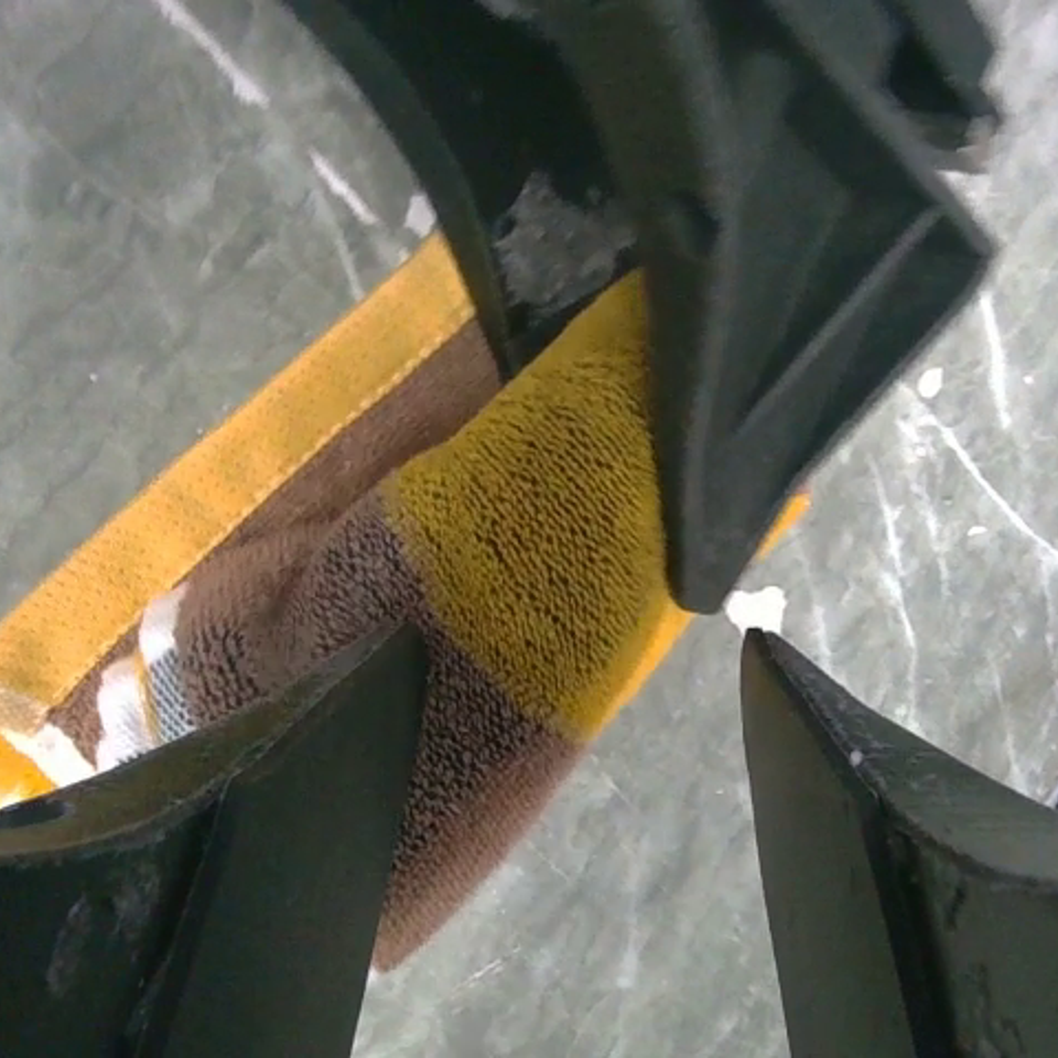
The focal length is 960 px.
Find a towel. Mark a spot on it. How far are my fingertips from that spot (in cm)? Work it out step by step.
Where the fingertips would meet: at (578, 647), depth ≈ 14.9 cm
Towel: at (415, 494), depth ≈ 15.2 cm
Ahead = object depth - fingertip depth = 15.2 - 14.9 = 0.3 cm
Right of the fingertips ≈ -2.6 cm
Down from the fingertips ≈ -2.4 cm
Distance = sqrt(ahead^2 + right^2 + down^2) = sqrt(0.3^2 + (-2.6)^2 + (-2.4)^2) = 3.6 cm
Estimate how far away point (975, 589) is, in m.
0.276
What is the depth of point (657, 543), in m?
0.161
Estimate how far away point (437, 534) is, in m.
0.148
